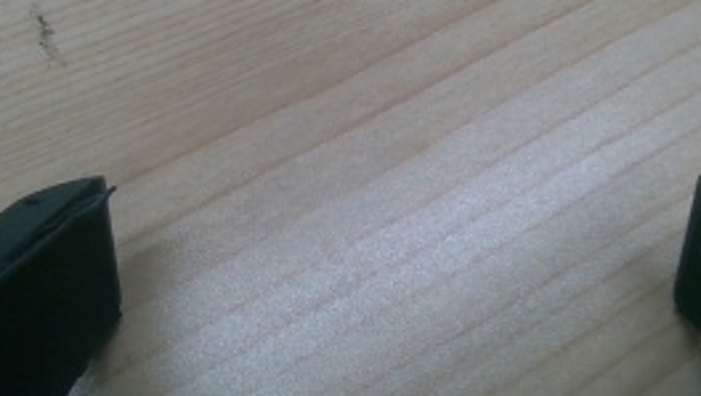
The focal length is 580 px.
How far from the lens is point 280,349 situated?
9.5cm

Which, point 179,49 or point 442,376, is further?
point 179,49

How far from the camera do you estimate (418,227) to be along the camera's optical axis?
0.339 ft

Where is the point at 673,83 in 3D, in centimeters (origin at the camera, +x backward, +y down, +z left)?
(-11.6, -2.3, -6.5)

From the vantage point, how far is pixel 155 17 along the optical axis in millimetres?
121

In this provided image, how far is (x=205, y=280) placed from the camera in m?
0.10

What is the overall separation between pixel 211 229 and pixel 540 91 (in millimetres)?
69

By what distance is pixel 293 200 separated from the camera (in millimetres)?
105

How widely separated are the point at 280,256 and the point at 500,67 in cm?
5.9

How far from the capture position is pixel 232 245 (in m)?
0.10

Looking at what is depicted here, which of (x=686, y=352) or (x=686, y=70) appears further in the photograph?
(x=686, y=70)

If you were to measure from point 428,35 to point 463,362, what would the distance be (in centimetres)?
6.5

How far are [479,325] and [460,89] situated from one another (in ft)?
0.15

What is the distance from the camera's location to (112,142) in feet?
0.36

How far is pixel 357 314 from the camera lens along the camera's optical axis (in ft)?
0.32

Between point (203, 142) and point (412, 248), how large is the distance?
0.145ft

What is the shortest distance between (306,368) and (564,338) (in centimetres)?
4.2

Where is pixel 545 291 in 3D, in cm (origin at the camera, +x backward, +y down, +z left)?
(-9.9, 1.6, -3.3)

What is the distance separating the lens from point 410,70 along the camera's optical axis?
0.381 feet

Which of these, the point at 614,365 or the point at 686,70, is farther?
the point at 686,70

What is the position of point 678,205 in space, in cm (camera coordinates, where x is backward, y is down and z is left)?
(-10.6, 0.1, -5.9)
